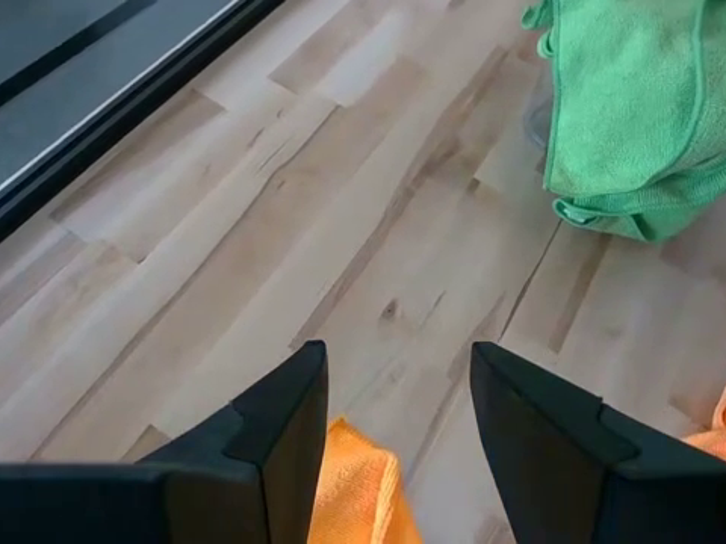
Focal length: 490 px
### To back off from the green towel seen at (x=687, y=97), should the gripper slide right or left?
left

### Quick check: if the gripper pushes 9.9 centimeters straight ahead, do the fingertips go beyond the green towel seen at (x=687, y=97)? Answer yes or no.
no

### Do the gripper's fingertips sit more than 30 centimeters away from the orange towel seen at (x=360, y=513), measured in a straight line? Answer yes or no.
no

### In the image, does the green towel seen at (x=687, y=97) appear up or down from the orange towel seen at (x=360, y=513)?
up

